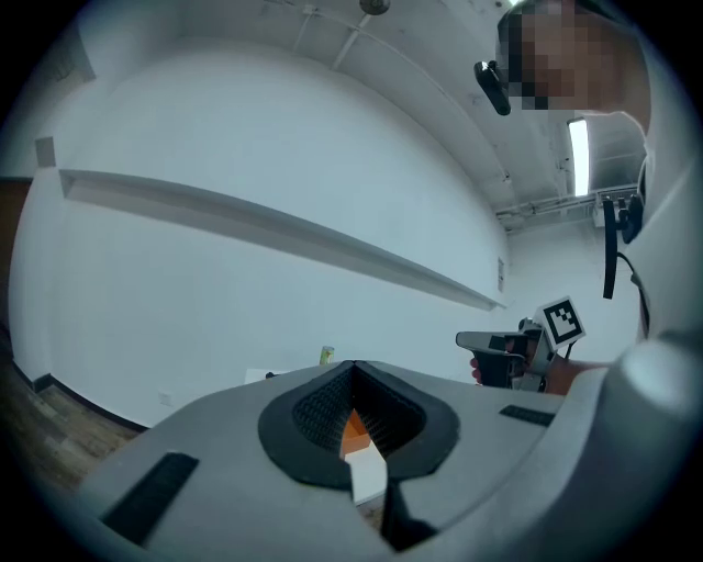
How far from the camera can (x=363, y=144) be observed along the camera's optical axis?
969mm

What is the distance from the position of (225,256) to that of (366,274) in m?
0.858

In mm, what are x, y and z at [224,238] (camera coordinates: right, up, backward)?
(-672, 222, -728)

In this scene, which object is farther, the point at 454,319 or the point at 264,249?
the point at 454,319

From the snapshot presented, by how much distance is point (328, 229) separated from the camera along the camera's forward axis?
34.23 inches

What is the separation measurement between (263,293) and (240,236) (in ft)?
1.090

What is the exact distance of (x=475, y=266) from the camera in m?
1.691

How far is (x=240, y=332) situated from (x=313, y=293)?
0.458 metres

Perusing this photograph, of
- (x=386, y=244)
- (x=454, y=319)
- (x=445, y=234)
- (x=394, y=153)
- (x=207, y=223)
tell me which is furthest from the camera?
(x=454, y=319)

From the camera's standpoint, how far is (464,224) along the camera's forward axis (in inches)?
63.13

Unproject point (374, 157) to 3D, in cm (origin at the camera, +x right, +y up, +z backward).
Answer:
(14.9, 87.5, -100.9)

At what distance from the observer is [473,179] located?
1882 mm

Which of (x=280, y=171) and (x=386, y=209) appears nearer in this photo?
(x=280, y=171)

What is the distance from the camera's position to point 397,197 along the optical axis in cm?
109.3

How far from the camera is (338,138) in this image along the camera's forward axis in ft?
2.877

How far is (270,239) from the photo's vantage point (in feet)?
2.781

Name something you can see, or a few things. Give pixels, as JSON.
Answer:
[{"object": "orange box", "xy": [355, 430]}]

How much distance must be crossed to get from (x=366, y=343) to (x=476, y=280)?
1539 millimetres
